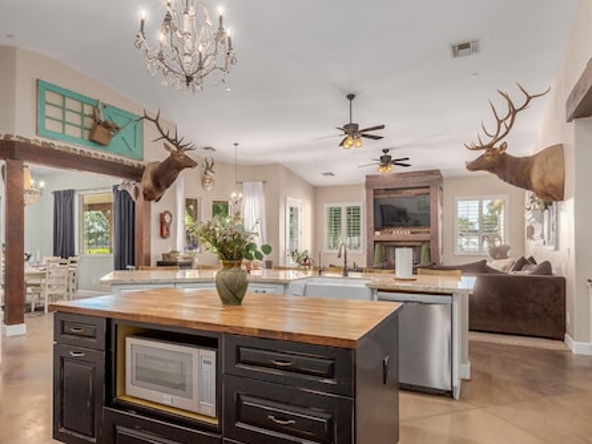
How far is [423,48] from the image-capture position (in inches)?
194

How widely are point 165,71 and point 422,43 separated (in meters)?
2.95

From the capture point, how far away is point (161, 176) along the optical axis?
686 centimetres

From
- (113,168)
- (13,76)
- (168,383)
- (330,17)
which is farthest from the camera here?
(113,168)

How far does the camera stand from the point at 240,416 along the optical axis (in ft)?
5.73

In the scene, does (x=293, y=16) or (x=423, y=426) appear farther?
(x=293, y=16)

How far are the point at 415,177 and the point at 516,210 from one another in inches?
98.7

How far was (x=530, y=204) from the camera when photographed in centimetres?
822

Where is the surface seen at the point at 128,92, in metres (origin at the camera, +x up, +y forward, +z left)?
(2.09, 6.78, 2.73)

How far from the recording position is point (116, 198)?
322 inches

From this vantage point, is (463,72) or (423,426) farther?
(463,72)

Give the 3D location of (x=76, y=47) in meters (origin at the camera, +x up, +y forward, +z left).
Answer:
(2.28, 5.47, 2.89)

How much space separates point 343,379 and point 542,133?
7.18 meters

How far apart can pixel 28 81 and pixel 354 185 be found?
28.4ft

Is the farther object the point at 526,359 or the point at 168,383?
the point at 526,359

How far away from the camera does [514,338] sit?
5.49 meters

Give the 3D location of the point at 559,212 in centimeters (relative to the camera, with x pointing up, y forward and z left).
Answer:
(11, 565, -339)

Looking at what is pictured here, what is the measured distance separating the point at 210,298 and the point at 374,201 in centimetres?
923

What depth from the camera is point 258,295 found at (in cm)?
279

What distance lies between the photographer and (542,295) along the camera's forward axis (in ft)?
17.7

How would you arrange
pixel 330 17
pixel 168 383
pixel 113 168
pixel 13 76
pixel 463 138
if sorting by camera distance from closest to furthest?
pixel 168 383
pixel 330 17
pixel 13 76
pixel 113 168
pixel 463 138

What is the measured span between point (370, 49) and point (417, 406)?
3822mm

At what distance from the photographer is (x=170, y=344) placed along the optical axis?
198 cm
